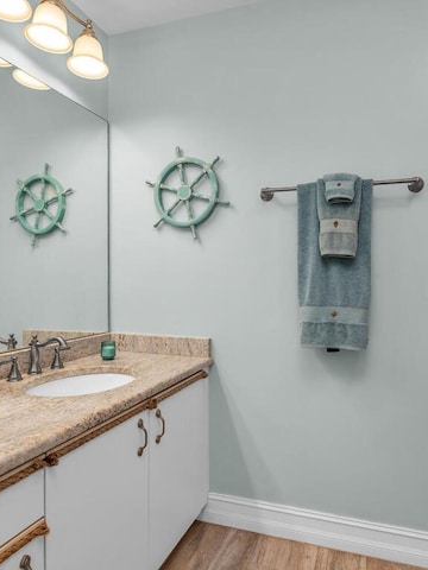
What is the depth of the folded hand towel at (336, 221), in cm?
156.5
